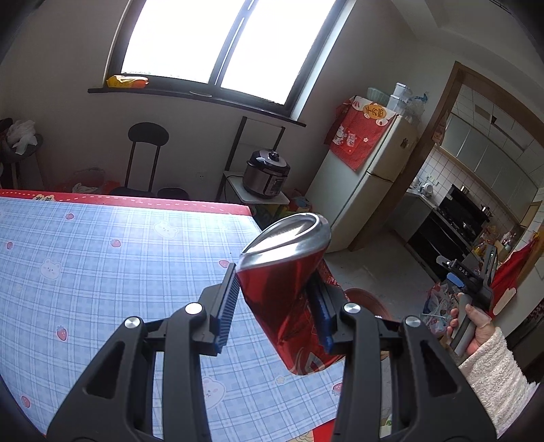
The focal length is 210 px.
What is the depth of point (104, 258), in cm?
33.9
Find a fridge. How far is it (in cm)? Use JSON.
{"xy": [346, 197], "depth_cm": 158.1}
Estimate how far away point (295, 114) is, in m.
1.553
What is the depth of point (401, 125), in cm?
118.3
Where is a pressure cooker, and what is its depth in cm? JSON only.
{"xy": [267, 171], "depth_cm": 125.9}
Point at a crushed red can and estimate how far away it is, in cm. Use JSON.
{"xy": [274, 267], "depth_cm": 8.9}
